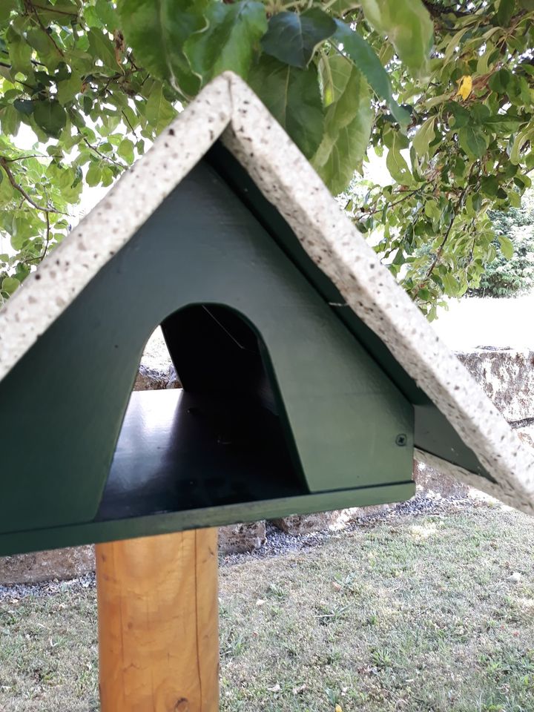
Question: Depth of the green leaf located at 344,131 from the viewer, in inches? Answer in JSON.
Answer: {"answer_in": 24.0}

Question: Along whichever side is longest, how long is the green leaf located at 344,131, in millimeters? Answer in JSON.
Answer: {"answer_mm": 90}

